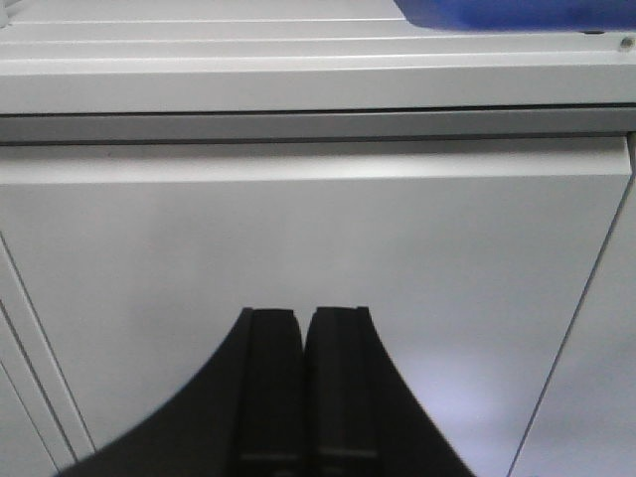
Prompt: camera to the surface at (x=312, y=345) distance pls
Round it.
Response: The camera is 9 cm from the surface at (x=312, y=345).

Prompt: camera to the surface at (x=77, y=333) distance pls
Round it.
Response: The camera is 41 cm from the surface at (x=77, y=333).

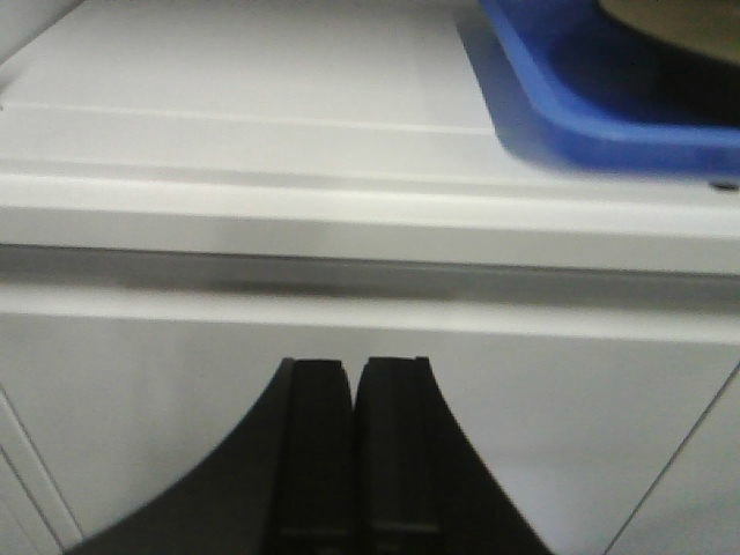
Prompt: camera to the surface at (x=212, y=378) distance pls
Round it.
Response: The camera is 34 cm from the surface at (x=212, y=378).

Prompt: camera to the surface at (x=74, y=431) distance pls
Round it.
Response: The camera is 38 cm from the surface at (x=74, y=431).

